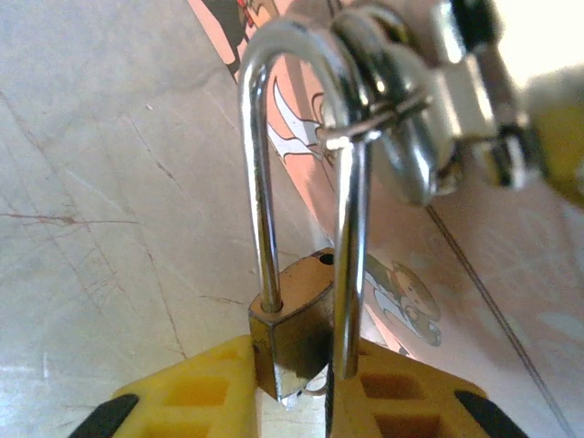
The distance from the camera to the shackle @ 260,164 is 65 mm.
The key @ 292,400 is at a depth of 87 mm.
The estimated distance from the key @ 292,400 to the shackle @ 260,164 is 58 mm.
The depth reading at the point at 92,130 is 78 mm.
